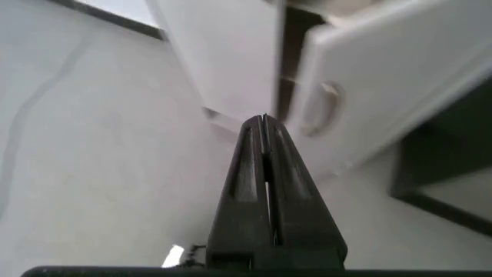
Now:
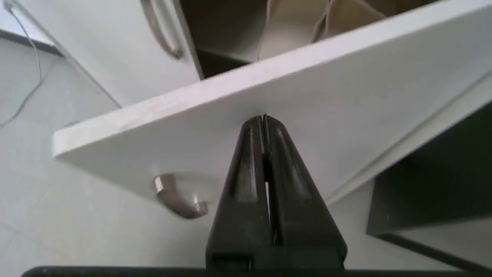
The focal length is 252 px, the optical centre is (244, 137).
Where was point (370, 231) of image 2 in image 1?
[391, 195]
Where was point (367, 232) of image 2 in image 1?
[388, 197]
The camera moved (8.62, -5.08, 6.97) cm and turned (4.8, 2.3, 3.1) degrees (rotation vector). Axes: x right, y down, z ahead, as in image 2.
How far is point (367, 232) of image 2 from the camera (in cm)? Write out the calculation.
In image 1: (388, 197)
Lens distortion: small
Corrected for the turn = (388, 197) rotated by (-4.8, -2.3, -3.1) degrees = (381, 210)
Shift in y = 210 - 232 = -22 px
Pixels from centre = 210 - 137 = 73 px
Depth = (focal length * move down - pixels from centre * move ahead) / shift = (252 * (-5.08) - 73 * 6.97) / (-22) = (-1280.16 - 508.81) / (-22) = -1788.97 / (-22) = 81.3 cm
